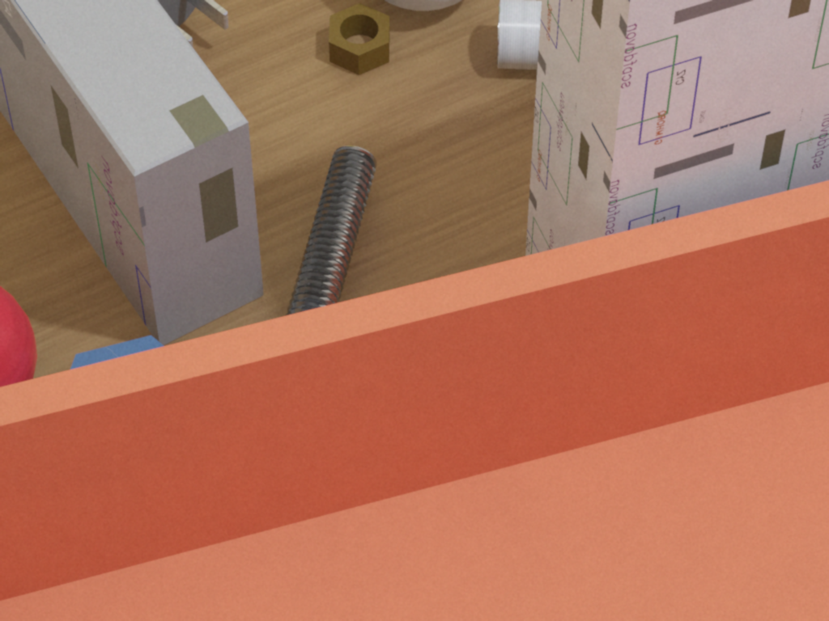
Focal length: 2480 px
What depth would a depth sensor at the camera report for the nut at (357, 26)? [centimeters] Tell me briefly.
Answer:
67.1 centimetres.
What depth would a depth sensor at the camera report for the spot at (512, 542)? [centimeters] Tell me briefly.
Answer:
58.2 centimetres.
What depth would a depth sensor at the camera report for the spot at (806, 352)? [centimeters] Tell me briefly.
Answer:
59.2 centimetres.
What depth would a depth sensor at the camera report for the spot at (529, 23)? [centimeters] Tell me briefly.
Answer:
65.3 centimetres.
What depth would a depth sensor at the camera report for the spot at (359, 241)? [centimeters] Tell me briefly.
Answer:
63.5 centimetres.
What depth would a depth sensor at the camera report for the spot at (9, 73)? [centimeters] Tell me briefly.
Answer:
62.7 centimetres.
